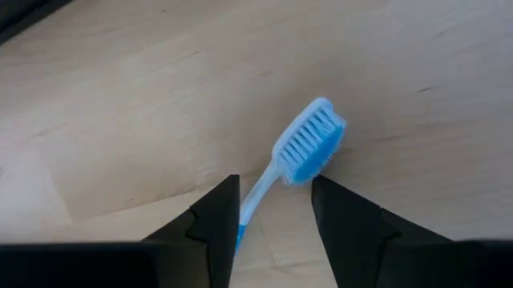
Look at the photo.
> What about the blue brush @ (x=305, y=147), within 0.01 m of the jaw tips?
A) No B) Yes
A)
